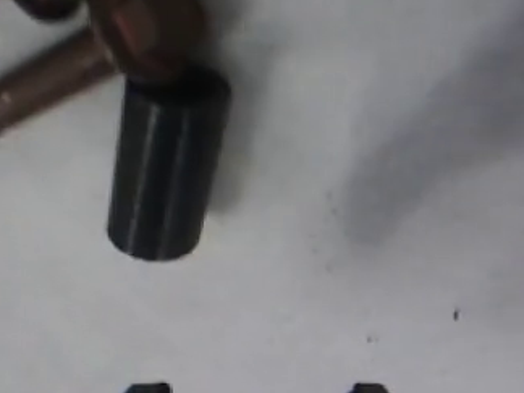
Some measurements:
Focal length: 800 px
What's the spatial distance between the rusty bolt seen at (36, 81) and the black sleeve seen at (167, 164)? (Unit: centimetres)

2.7

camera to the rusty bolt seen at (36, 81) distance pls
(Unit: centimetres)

13.5

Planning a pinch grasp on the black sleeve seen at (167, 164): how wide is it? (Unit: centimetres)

1.7

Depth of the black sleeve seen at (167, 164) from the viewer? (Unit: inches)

5.1

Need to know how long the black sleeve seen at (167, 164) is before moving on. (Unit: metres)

0.032

